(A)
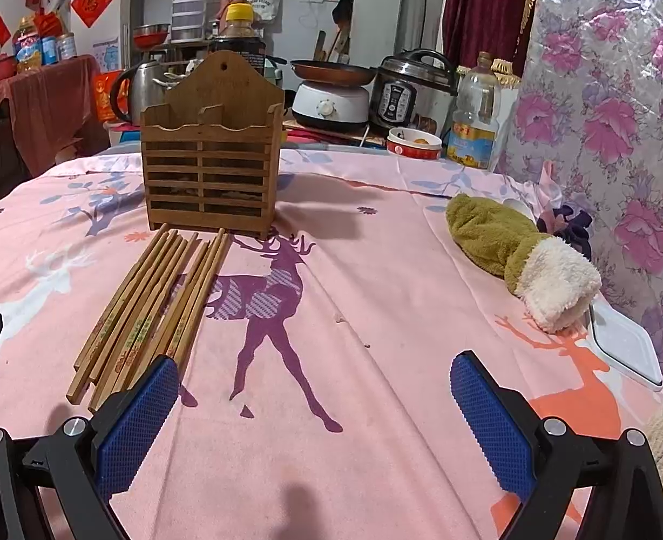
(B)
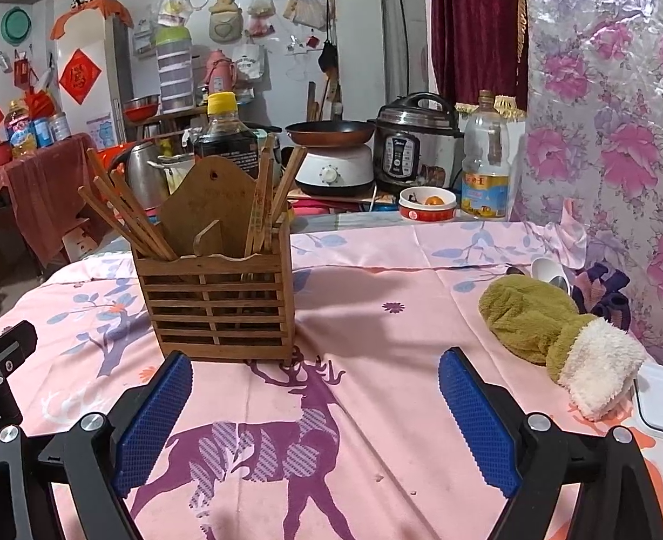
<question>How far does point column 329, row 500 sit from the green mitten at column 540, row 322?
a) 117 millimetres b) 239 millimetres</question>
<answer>b)</answer>
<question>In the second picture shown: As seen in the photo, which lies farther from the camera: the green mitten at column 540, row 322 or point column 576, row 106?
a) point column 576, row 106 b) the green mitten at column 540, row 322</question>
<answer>a)</answer>
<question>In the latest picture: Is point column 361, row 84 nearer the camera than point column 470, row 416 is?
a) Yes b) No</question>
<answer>b)</answer>
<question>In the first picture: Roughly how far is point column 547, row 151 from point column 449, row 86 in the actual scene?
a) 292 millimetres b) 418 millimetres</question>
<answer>b)</answer>
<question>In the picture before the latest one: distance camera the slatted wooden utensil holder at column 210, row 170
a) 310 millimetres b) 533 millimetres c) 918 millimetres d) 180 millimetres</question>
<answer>a)</answer>
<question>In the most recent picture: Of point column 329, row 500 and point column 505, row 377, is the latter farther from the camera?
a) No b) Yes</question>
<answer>b)</answer>
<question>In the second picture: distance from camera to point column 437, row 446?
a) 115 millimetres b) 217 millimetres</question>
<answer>b)</answer>
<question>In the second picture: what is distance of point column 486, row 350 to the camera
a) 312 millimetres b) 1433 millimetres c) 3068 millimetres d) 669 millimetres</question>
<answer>a)</answer>
